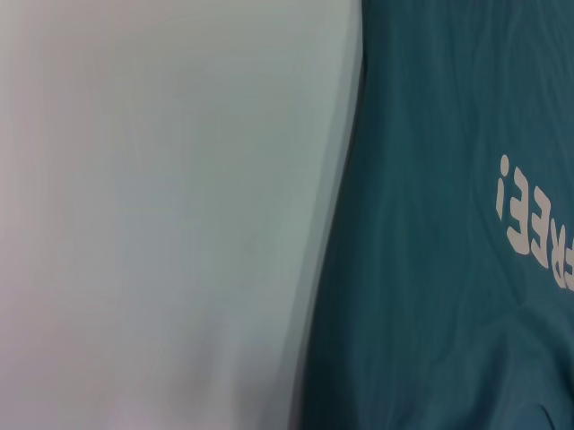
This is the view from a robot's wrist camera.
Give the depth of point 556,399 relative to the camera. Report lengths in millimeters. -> about 386 mm
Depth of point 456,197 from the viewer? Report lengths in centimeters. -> about 28.4 cm
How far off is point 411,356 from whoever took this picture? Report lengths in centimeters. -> about 23.8 cm
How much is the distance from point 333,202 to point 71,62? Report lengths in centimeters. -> about 11.0 cm
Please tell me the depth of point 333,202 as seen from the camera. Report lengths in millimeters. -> about 214 mm
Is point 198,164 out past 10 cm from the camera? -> yes
